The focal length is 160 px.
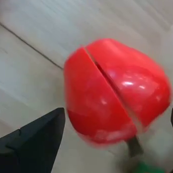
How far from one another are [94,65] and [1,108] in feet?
0.286

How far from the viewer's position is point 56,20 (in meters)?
0.111

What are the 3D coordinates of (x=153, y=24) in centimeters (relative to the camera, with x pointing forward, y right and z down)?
(10.6, 4.6, -4.3)

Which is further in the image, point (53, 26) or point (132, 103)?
point (53, 26)

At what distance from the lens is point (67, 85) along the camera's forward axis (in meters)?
0.089

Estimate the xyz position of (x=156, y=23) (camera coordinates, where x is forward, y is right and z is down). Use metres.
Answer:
(0.106, 0.048, -0.044)

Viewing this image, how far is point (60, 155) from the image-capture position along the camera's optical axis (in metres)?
0.136

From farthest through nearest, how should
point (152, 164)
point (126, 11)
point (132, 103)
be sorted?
point (152, 164) → point (126, 11) → point (132, 103)

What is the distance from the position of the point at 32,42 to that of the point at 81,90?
5.9 cm

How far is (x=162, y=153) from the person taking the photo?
13.0 cm

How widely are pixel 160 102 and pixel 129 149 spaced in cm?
7.3

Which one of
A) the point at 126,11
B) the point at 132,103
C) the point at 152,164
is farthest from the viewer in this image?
the point at 152,164

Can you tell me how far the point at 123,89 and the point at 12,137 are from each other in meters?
0.050

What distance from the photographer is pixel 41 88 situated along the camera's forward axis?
12.3 centimetres

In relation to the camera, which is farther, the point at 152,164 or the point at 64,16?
the point at 152,164

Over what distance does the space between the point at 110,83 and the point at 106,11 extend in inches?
2.30

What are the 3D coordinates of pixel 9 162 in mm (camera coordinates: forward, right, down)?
(56, -25, 25)

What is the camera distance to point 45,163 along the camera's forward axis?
3.18 inches

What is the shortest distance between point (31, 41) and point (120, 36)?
0.061 metres

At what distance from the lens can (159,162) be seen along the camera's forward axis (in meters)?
0.133

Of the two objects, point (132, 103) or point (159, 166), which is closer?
point (132, 103)

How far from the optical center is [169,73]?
0.373 feet

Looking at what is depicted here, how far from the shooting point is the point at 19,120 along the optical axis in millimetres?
130
